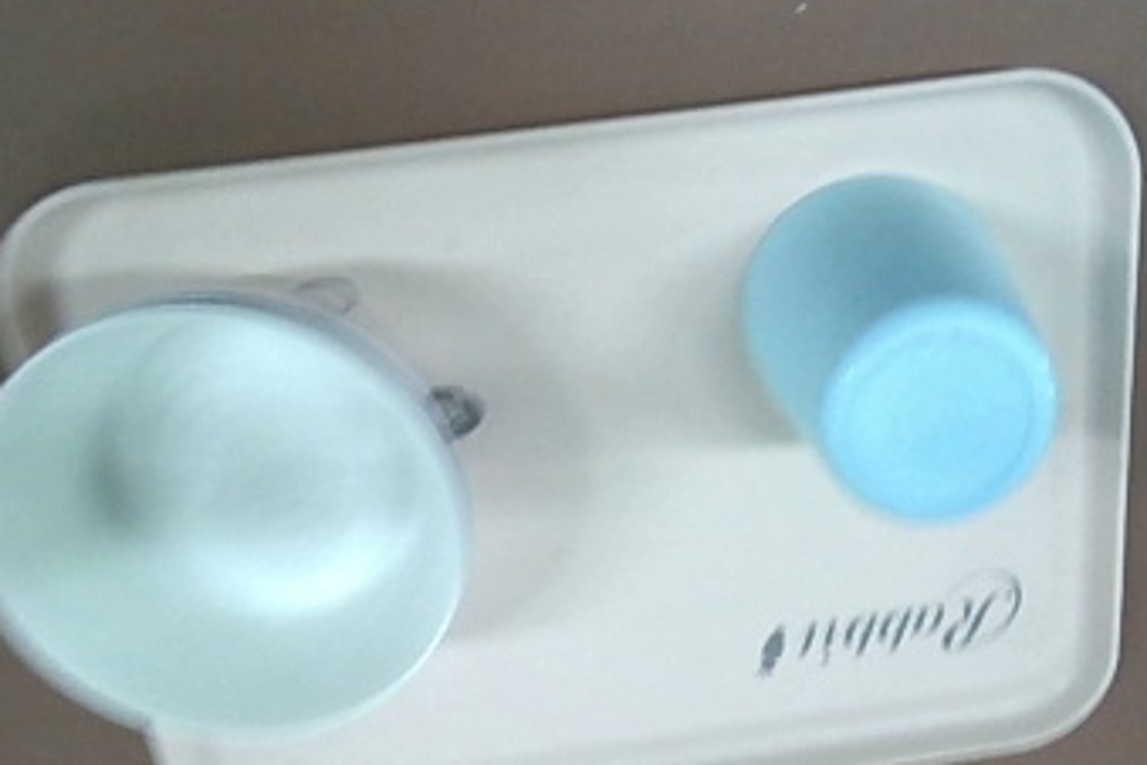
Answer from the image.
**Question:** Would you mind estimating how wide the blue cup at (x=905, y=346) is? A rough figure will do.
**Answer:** About 6 centimeters

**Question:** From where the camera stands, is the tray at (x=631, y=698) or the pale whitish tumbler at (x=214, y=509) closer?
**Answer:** The pale whitish tumbler

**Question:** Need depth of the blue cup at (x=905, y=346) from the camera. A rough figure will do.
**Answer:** About 29 centimeters

